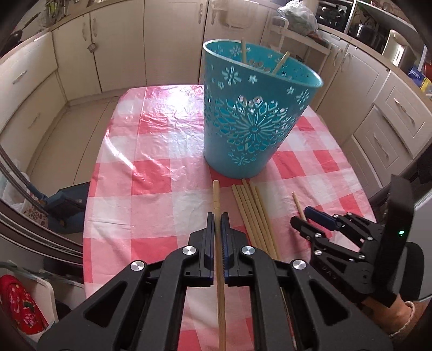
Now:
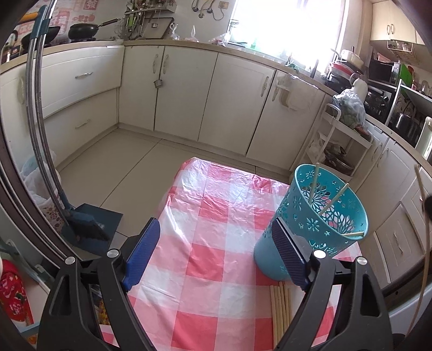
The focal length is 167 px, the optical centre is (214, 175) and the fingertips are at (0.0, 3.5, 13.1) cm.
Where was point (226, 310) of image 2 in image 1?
[184, 225]
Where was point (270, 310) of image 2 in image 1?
[239, 214]
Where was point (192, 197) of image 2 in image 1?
[129, 121]
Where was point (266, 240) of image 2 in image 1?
[207, 129]
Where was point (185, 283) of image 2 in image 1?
[132, 204]
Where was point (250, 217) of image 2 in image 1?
[194, 120]
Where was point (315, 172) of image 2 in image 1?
[242, 48]
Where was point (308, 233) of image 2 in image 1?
[231, 91]
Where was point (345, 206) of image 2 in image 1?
[292, 78]
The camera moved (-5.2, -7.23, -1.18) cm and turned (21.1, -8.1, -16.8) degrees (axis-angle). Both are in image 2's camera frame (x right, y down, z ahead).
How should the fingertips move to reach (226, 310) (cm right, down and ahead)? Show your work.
Same point in image 1: (184, 225)
Lens distortion: too large to triangulate
Estimated depth ~ 17.1 cm
Right of the camera ~ 1.6 cm
Down from the camera ~ 18.4 cm
Offset = (right, down, depth) - fingertips = (1.6, 18.4, 17.1) - (0.0, 3.5, 13.1) = (1.6, 14.9, 4.0) cm
Is that point where the fingertips would close? no
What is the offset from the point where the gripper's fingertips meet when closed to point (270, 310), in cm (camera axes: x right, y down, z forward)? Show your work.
Same point in image 1: (239, 214)
Lens distortion: too large to triangulate
Estimated depth ~ 17.7 cm
Right of the camera ~ 8.3 cm
Down from the camera ~ 20.2 cm
Offset = (right, down, depth) - fingertips = (8.3, 20.2, 17.7) - (0.0, 3.5, 13.1) = (8.3, 16.7, 4.6) cm
Is that point where the fingertips would close? no
